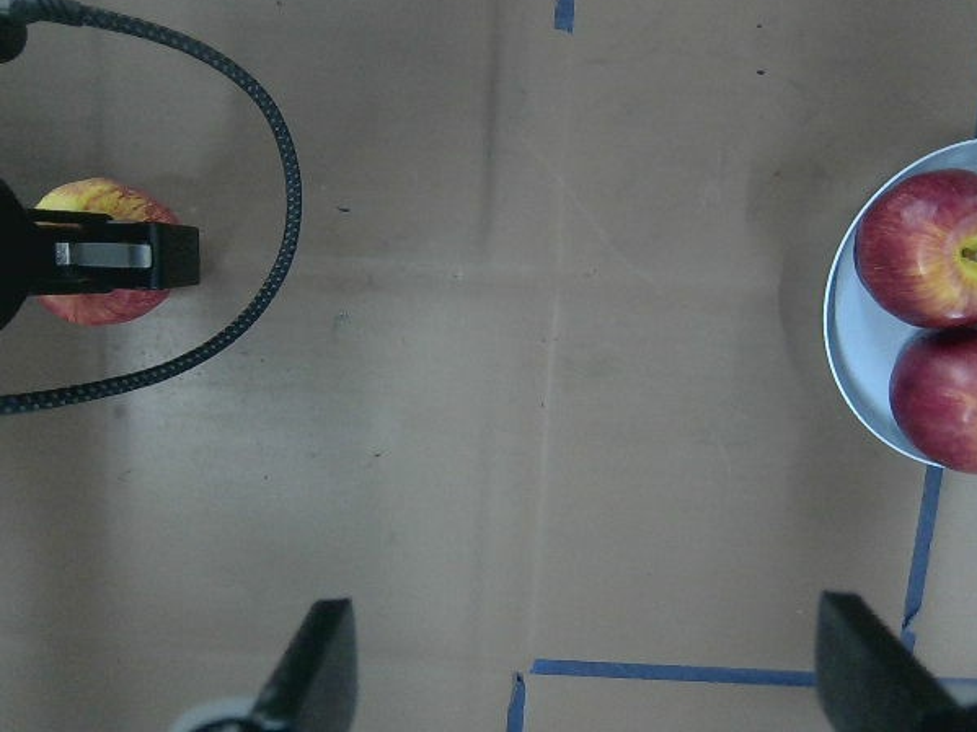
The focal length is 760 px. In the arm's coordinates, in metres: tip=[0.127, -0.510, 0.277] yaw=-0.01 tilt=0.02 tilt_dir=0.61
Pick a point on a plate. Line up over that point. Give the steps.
Plate: at (865, 336)
Where the gripper would land: (541, 400)
Offset right in the picture: about 0.180 m
Offset up in the picture: about 0.033 m
Picture right, in the arm's axes = (cos(yaw), sin(yaw)) = (cos(-0.01), sin(-0.01)) = (1.000, -0.010)
Picture up, in the arm's axes = (-sin(yaw), cos(yaw)) = (0.010, 1.000)
Move = offset right * picture right + offset up * picture up = 0.180 * (1.000, -0.010) + 0.033 * (0.010, 1.000) = (0.180, 0.031) m
New position = tip + move = (0.127, -0.510) + (0.180, 0.031) = (0.307, -0.479) m
Distance to move = sqrt(0.180^2 + 0.031^2) = 0.183 m
Lined up before moving (within 0.02 m)? 0.183 >= 0.02, so no
